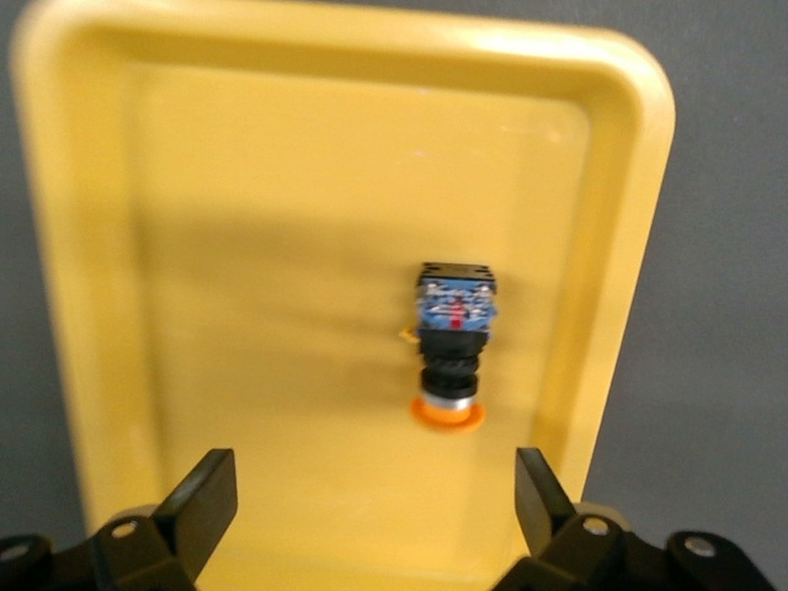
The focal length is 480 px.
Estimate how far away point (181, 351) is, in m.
0.26
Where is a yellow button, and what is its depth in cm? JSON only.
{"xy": [453, 345], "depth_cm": 21.5}
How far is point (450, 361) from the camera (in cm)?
22.0
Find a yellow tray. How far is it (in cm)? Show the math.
Location: (271, 246)
Endpoints: (51, 295), (632, 295)
Apparent span = 632 − 51 = 581 px
Physical span ≈ 26.5 cm
Distance from the camera = focal length × physical span ÷ apparent span = 480 × 26.5 ÷ 581 = 21.9 cm
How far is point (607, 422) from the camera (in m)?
0.26
